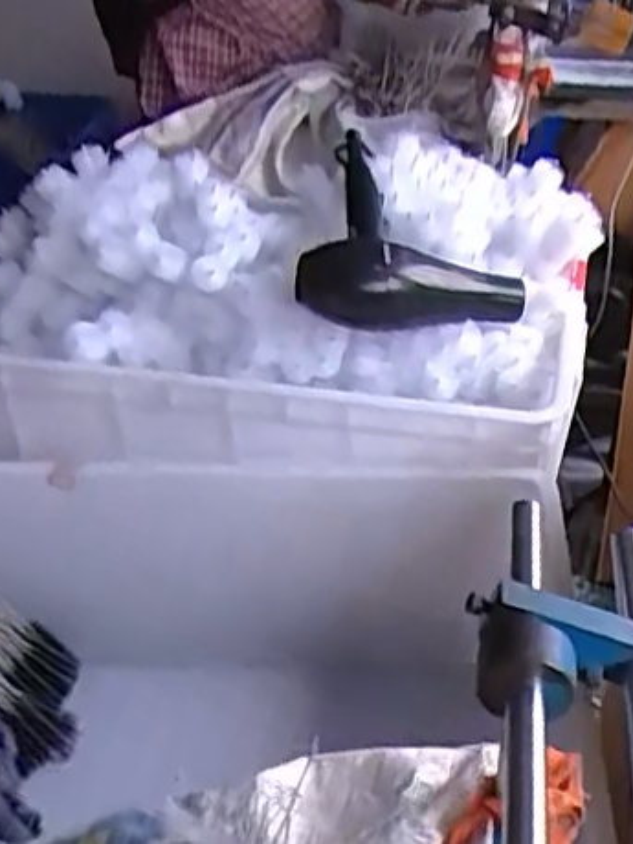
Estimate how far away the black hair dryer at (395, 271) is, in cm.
107.8
